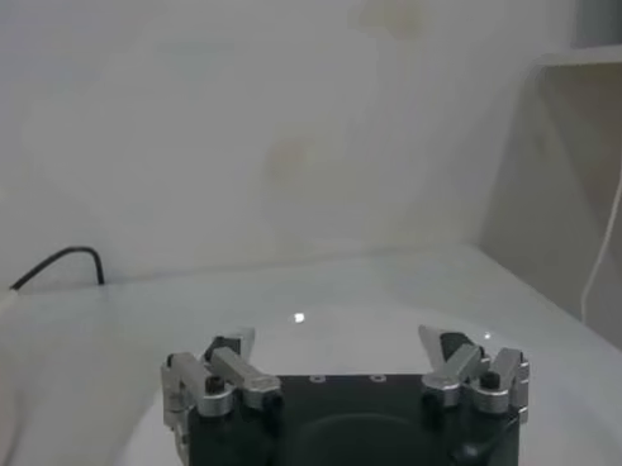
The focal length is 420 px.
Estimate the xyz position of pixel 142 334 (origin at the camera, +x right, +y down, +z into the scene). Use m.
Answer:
(-0.179, 0.108, 0.443)

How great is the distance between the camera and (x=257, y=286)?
21.00 inches

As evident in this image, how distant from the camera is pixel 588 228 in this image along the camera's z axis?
0.668m

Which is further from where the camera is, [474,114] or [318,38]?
[474,114]

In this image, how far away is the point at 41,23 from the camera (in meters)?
0.478

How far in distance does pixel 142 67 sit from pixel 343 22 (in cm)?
25.4

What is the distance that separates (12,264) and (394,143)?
0.534 m

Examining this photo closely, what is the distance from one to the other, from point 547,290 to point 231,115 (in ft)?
1.897

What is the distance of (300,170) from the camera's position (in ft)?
1.879

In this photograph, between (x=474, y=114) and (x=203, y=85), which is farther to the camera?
(x=474, y=114)

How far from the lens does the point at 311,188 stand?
0.582 meters

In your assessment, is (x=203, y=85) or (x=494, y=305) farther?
(x=203, y=85)

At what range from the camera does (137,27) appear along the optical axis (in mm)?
494

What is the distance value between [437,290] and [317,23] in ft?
1.193

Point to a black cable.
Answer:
(53, 257)

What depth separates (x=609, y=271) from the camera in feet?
2.293

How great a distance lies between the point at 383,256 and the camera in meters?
0.606

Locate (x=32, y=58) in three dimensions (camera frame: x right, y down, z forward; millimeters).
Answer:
(-321, -200, 486)
